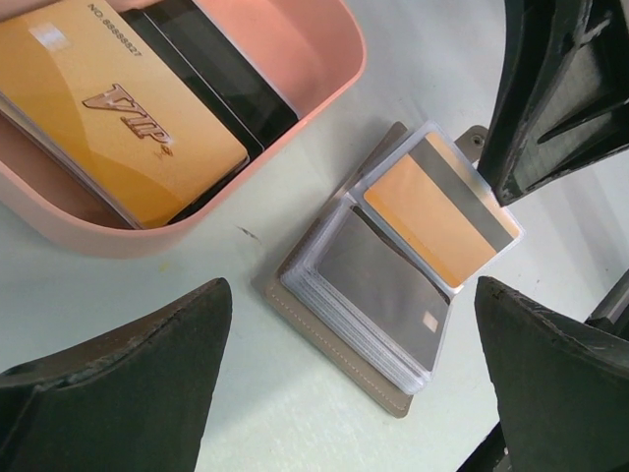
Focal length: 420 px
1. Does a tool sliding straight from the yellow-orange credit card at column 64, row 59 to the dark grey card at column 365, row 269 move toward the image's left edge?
no
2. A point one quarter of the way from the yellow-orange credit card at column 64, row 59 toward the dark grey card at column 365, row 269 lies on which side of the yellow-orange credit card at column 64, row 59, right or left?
right
